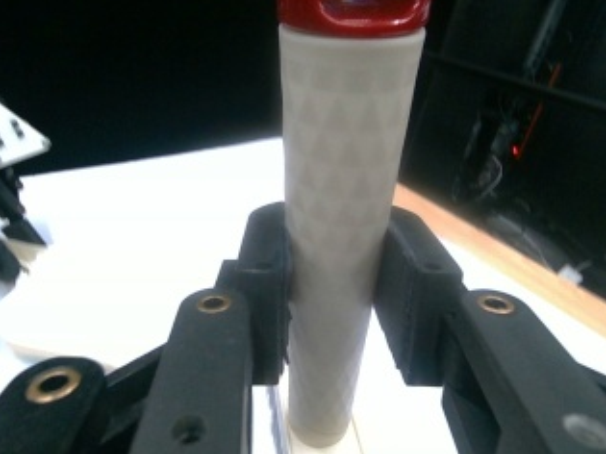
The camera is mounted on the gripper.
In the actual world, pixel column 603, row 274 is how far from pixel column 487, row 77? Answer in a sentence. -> My estimate is 0.99 m.
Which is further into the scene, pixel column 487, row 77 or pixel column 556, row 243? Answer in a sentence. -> Pixel column 556, row 243 is farther.
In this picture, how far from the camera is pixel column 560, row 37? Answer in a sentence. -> Pixel column 560, row 37 sits about 1.74 m away.
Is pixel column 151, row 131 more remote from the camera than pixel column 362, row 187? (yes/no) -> yes
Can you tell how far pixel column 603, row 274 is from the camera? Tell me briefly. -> 1.60 m from the camera.
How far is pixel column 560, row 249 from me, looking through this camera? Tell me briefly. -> 1.78 m.
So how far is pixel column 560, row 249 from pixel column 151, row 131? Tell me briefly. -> Straight line: 1.68 m.
